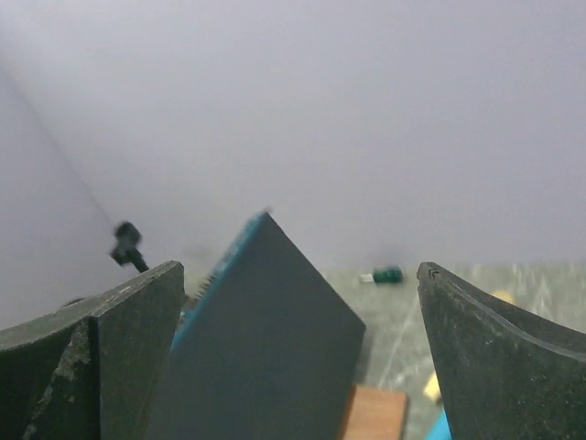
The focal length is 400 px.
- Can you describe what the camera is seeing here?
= Two dark gripper fingers reach in from the lower corners, in front of a plain pale wall. Between them is a large dark panel with a blue edge, tilted at an angle. Behind it is a greyish surface with a few small items on it, including something brown and flat and a small dark green object.
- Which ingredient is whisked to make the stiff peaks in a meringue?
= Egg whites
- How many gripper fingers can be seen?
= Two gripper fingers can be seen.
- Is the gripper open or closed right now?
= The gripper is open.
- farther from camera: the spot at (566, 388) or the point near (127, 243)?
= point near (127, 243)
